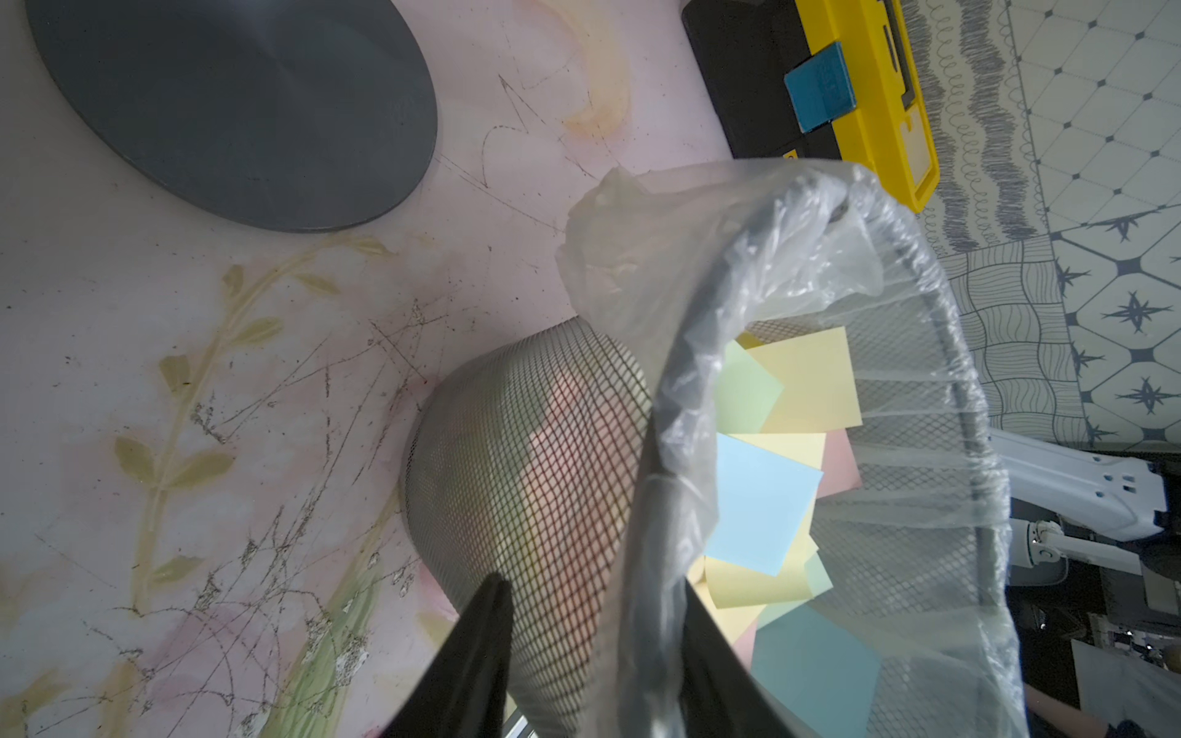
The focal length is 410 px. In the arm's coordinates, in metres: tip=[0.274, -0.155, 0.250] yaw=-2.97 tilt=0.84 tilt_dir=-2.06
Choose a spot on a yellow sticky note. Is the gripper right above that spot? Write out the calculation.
Yellow sticky note: at (809, 365)
Going straight down, the gripper lands at: (446, 516)
Gap right in the image ≈ 0.155 m
Gap up in the image ≈ 0.065 m
Image right, in the arm's axes = (cos(yaw), sin(yaw)) = (cos(-2.97), sin(-2.97)) = (-0.985, -0.171)
Image up, in the arm's axes = (-sin(yaw), cos(yaw)) = (0.171, -0.985)
Move = gap right × image right + gap up × image up = 0.155 × (-0.985, -0.171) + 0.065 × (0.171, -0.985) = (-0.142, -0.091) m
Goal = tip + move = (0.274, -0.155) + (-0.142, -0.091) = (0.132, -0.246) m
Length of the move = √((-0.142)² + (-0.091)²) = 0.169 m
Lined up (within 0.02 m)? 0.169 ≥ 0.02, so no
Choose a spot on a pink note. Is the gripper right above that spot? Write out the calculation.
Pink note: at (843, 478)
Going straight down, the gripper lands at: (446, 516)
Gap right in the image ≈ 0.190 m
Gap up in the image ≈ 0.011 m
Image right, in the arm's axes = (cos(yaw), sin(yaw)) = (cos(-2.97), sin(-2.97)) = (-0.985, -0.171)
Image up, in the arm's axes = (-sin(yaw), cos(yaw)) = (0.171, -0.985)
Move = gap right × image right + gap up × image up = 0.190 × (-0.985, -0.171) + 0.011 × (0.171, -0.985) = (-0.185, -0.043) m
Goal = tip + move = (0.274, -0.155) + (-0.185, -0.043) = (0.089, -0.198) m
Length of the move = √((-0.185)² + (-0.043)²) = 0.190 m
Lined up (within 0.02 m)? 0.190 ≥ 0.02, so no
